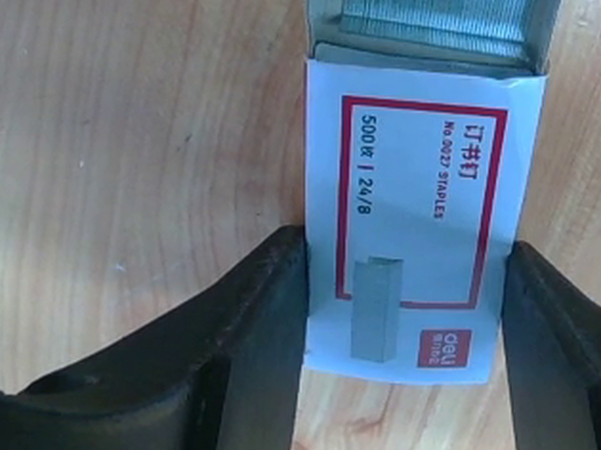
(1) How far back from the lens is the spot at (430, 203)?
[A] 12.8 centimetres
[B] 23.0 centimetres
[C] 7.2 centimetres
[D] 4.0 centimetres
Solution: A
(2) How far back from the lens is the spot at (600, 367)?
[A] 7.9 centimetres
[B] 4.9 centimetres
Solution: A
(3) Camera distance of the spot at (600, 225)?
[A] 14.3 centimetres
[B] 3.6 centimetres
[C] 7.1 centimetres
Solution: A
(4) How far is the spot at (437, 142) from me, looking through this camera?
[A] 12.1 centimetres
[B] 6.5 centimetres
Solution: A
(5) Give me the depth of the spot at (296, 143).
[A] 14.0 centimetres
[B] 6.8 centimetres
Solution: A
(6) How far into the scene is the spot at (243, 176), counting from the camera?
[A] 14.6 centimetres
[B] 9.4 centimetres
Solution: A
(7) How far is the spot at (600, 225) away from the spot at (437, 142)?
[A] 21.3 centimetres
[B] 46.4 centimetres
[C] 9.8 centimetres
[D] 4.5 centimetres
Solution: D
